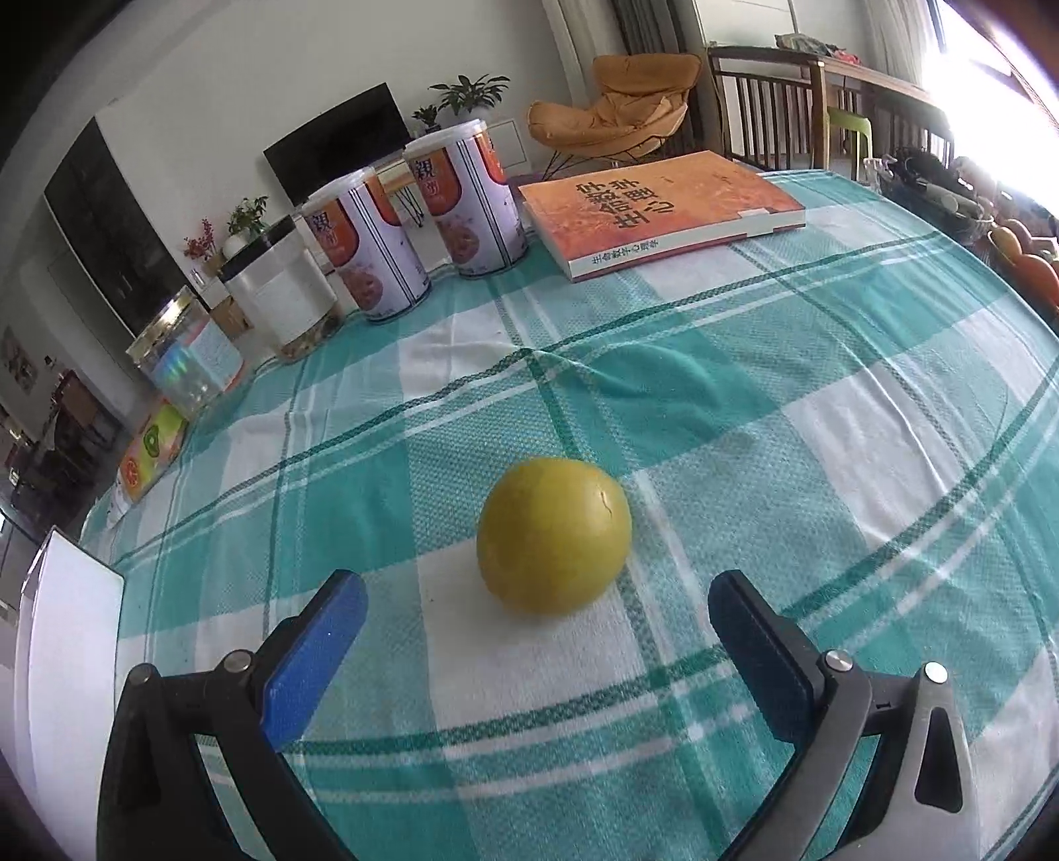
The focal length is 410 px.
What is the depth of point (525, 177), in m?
2.01
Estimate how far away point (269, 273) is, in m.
0.26
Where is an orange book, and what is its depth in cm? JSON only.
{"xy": [662, 206], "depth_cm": 24.9}
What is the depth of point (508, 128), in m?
1.83
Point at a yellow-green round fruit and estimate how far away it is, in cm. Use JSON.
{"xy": [553, 535], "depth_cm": 11.1}
